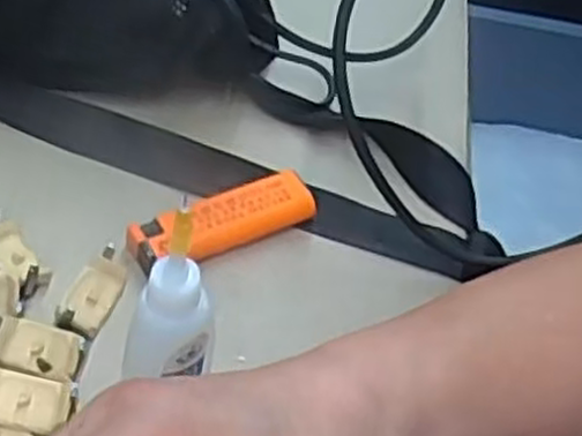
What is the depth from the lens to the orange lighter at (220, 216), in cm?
36.7
